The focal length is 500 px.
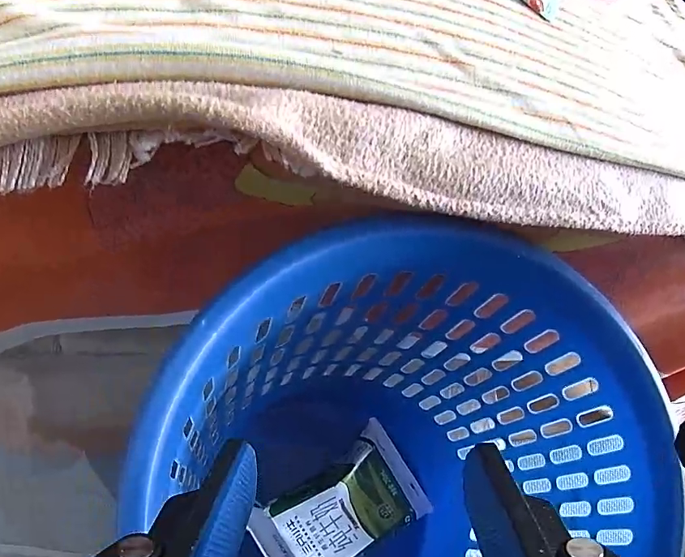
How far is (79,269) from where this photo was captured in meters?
0.195

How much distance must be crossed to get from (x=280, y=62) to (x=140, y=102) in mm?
41

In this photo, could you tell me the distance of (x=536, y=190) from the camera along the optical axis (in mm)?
158

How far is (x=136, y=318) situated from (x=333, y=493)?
0.636ft

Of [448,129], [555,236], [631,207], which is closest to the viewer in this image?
[448,129]

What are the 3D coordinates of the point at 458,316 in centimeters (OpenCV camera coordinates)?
(6.2, 2.0, 26.2)

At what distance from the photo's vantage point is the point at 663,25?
29.6cm

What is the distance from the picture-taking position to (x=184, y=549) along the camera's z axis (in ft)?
0.241

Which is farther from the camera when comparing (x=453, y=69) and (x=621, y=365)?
(x=621, y=365)

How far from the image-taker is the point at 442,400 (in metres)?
0.343

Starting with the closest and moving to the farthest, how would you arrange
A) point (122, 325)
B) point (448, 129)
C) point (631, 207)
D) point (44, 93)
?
point (44, 93), point (448, 129), point (631, 207), point (122, 325)

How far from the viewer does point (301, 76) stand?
0.428ft

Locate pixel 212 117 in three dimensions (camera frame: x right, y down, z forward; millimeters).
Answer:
(-30, -38, 110)

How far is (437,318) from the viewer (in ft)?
0.879

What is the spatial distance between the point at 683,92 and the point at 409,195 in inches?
9.20

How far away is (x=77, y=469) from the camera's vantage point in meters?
0.322

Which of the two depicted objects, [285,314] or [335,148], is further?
[285,314]

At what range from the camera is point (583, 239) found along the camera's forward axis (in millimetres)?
207

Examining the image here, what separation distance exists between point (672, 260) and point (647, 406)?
0.075 meters

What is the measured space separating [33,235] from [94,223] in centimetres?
2.6

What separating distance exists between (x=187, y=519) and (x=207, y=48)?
0.373 feet

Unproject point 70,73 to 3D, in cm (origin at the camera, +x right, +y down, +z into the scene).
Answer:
(-7.1, -5.6, 11.0)
